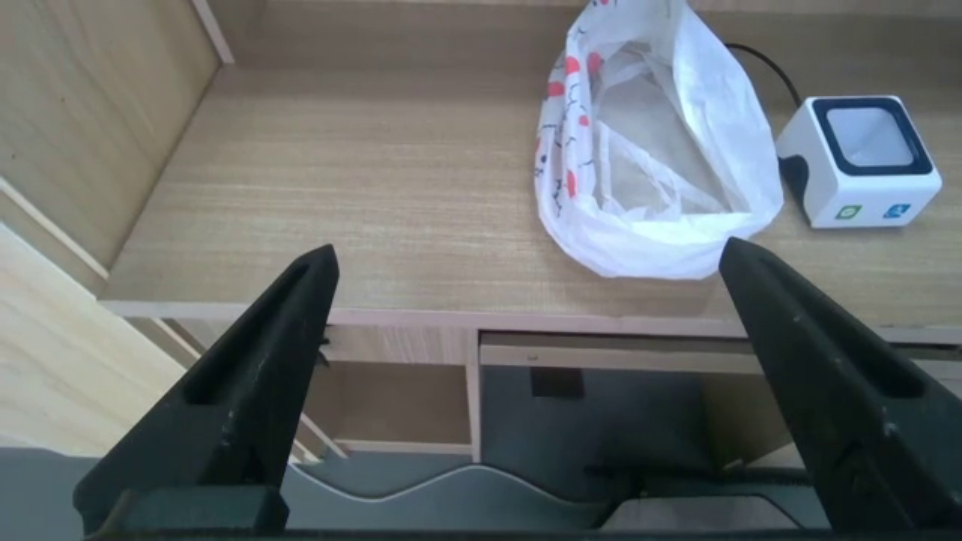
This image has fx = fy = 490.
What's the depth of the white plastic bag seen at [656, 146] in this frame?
Close to 50.5 cm.
